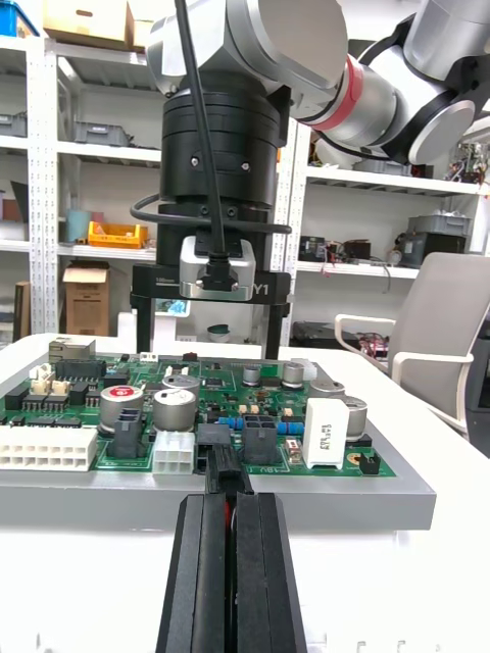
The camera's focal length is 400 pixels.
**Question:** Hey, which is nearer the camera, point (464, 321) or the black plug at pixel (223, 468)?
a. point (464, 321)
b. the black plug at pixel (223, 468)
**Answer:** b.

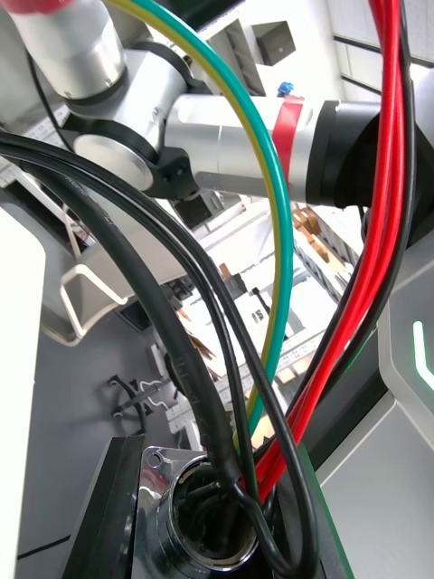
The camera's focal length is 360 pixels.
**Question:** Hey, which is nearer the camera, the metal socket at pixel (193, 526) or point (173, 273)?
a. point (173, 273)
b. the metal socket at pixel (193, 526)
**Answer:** b.

